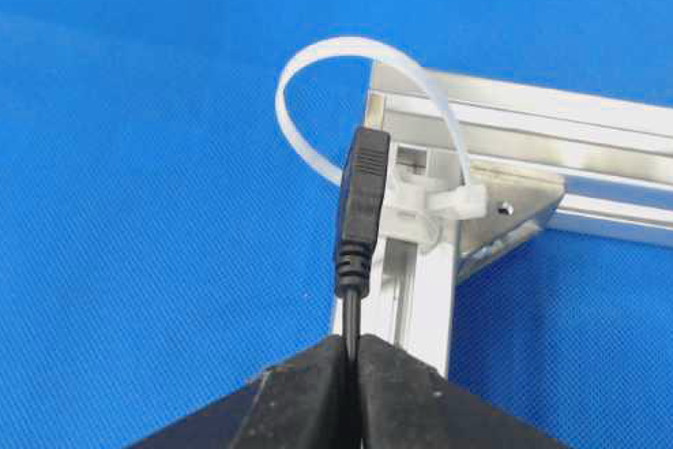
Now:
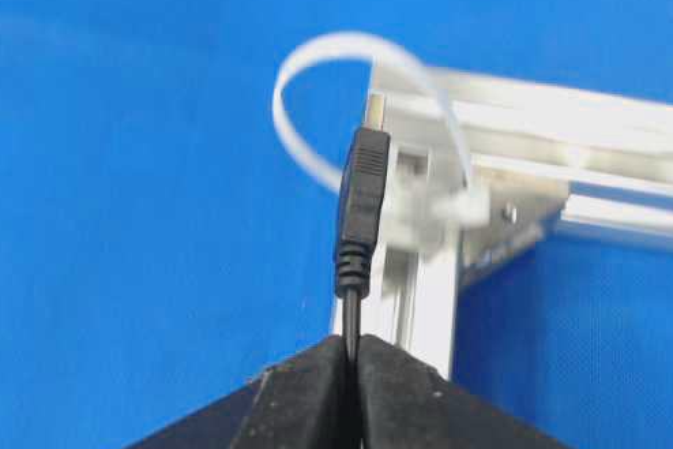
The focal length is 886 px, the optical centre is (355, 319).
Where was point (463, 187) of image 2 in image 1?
[461, 184]
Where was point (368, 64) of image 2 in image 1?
[368, 65]
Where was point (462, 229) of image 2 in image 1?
[460, 225]
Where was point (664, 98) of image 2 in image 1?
[657, 97]
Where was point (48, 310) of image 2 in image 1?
[58, 304]
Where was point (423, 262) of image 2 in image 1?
[422, 256]
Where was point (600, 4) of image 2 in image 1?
[595, 5]
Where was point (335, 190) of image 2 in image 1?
[336, 188]
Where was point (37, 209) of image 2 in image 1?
[46, 206]
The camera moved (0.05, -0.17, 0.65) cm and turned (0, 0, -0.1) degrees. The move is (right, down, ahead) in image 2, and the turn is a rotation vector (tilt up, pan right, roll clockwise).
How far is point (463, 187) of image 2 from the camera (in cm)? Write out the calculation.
Match in image 1: (461, 184)
Lens distortion: small
Without the rotation = (461, 184) rotated by (0, 0, 0.1) degrees = (461, 184)
Parallax in y = 184 - 187 = -3 px, too small to triangulate
Depth by eye: about 21.6 cm
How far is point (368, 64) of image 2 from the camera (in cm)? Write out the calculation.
Match in image 1: (368, 65)
Lens distortion: small
Without the rotation = (368, 65) rotated by (0, 0, 0.1) degrees = (368, 65)
Parallax in y = 65 - 64 = 1 px, too small to triangulate
Depth by eye: about 27.1 cm
